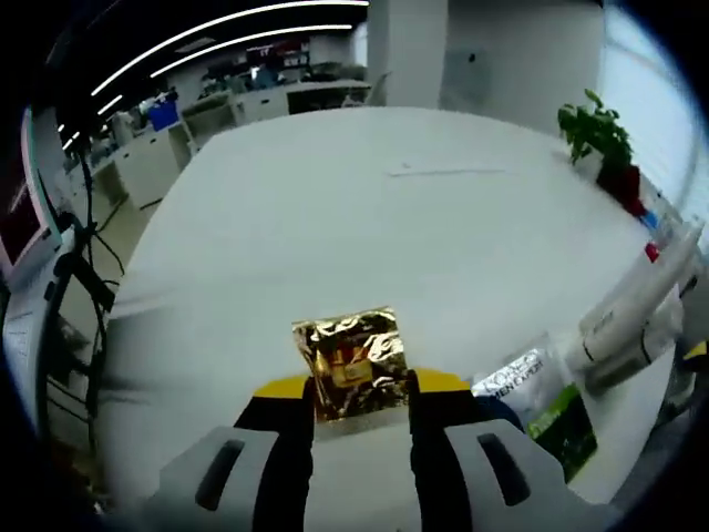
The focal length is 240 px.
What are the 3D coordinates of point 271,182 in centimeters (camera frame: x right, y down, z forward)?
(-14.5, -13.7, 35.4)

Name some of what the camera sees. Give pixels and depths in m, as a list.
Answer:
- table [367, 211]: 0.293 m
- gold foil sachet [351, 364]: 0.121 m

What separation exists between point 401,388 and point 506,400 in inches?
4.00

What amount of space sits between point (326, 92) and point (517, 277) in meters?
3.05

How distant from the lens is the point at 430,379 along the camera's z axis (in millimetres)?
89

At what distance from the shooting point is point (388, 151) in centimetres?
43.8

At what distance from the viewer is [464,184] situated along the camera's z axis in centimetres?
35.2

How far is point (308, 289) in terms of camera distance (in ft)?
0.70

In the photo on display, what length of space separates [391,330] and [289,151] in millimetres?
457

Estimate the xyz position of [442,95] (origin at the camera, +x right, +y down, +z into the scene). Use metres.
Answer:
(1.269, -2.573, 2.739)

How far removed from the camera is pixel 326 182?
1.134ft

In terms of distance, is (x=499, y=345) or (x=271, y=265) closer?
(x=499, y=345)

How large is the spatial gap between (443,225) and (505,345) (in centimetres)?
16.2

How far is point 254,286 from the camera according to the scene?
215 millimetres

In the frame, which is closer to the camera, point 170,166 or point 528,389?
point 528,389

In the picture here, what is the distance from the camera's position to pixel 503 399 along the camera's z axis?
0.14 meters

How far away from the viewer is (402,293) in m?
0.21

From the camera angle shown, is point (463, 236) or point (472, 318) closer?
point (472, 318)
